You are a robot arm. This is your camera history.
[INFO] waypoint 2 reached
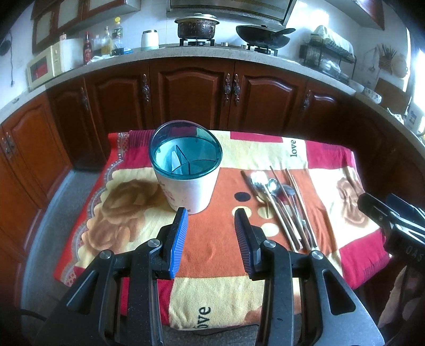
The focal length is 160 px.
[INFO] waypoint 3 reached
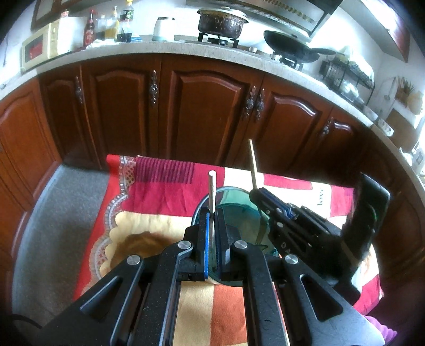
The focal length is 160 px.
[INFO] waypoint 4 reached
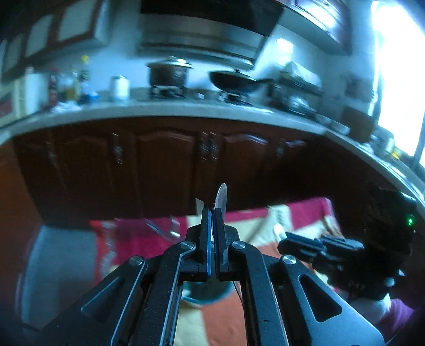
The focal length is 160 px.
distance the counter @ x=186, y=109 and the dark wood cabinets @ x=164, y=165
about 28.1 centimetres

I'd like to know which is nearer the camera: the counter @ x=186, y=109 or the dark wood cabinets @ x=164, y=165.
the counter

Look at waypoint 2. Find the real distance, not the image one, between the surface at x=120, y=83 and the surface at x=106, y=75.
about 10.2 centimetres

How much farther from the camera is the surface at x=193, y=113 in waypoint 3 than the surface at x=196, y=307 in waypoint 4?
40.2 centimetres

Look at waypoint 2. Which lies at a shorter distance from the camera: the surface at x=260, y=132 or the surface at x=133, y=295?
the surface at x=133, y=295

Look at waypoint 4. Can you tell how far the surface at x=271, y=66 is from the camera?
about 107.8 centimetres

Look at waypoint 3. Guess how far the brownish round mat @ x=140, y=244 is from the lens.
about 26.6 centimetres

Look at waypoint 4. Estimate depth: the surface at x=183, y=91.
about 84.7 centimetres

